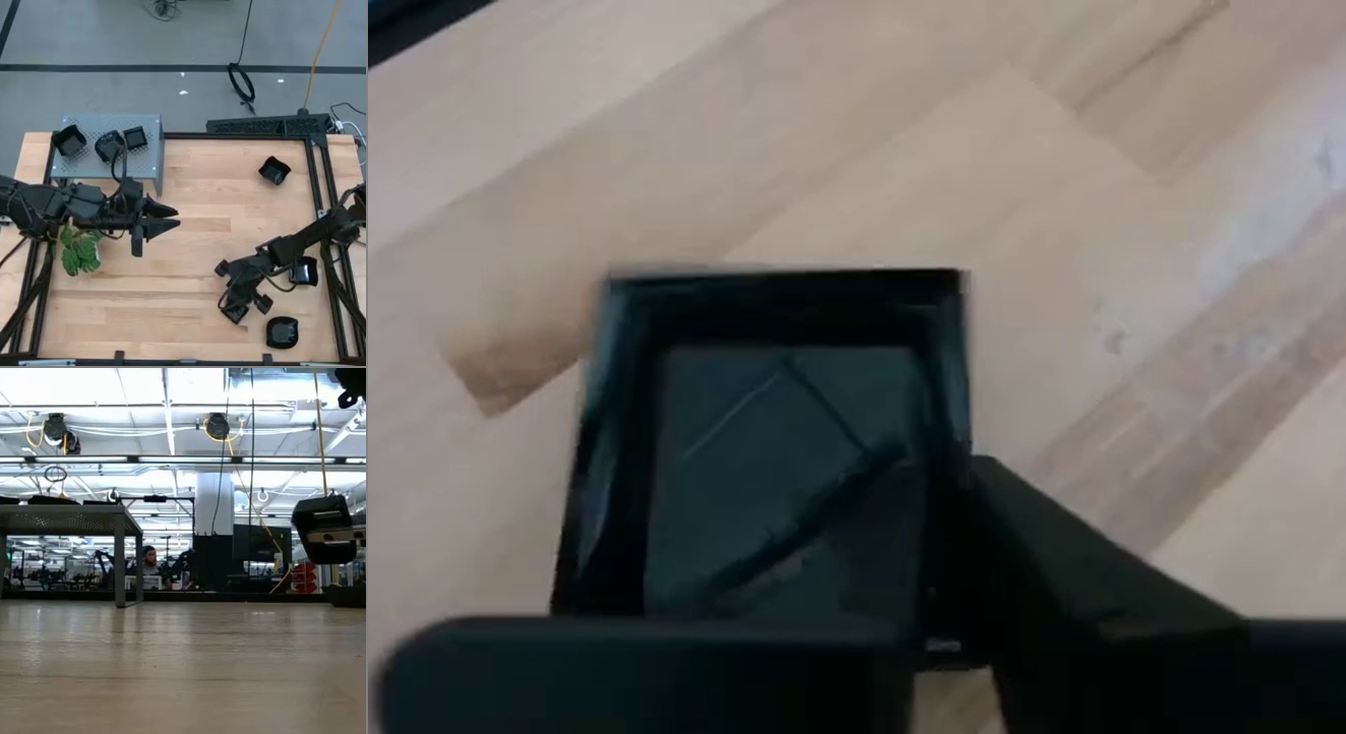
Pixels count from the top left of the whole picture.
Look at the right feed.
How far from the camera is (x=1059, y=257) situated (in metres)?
0.118

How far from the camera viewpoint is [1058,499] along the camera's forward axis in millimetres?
104

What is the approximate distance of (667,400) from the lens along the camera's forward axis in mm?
90

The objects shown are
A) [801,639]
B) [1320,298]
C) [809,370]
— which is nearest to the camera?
[801,639]

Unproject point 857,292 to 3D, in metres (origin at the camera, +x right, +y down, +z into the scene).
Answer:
(0.000, -0.010, 0.093)

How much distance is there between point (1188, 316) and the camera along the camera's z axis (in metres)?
0.116

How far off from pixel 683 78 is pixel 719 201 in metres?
0.028

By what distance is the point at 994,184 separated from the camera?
123mm

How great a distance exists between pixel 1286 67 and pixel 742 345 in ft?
0.416

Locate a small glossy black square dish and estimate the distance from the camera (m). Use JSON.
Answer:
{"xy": [766, 441], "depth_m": 0.088}

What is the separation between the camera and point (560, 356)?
0.353 ft

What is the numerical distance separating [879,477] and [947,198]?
59 millimetres

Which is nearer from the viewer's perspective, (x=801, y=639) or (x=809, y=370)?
(x=801, y=639)

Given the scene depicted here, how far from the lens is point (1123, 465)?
107 mm

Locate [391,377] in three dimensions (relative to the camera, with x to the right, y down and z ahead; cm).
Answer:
(-7.4, 0.2, 10.7)

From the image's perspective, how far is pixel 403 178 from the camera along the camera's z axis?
0.118m

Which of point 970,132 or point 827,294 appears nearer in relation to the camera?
point 827,294

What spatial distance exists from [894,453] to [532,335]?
0.210 ft
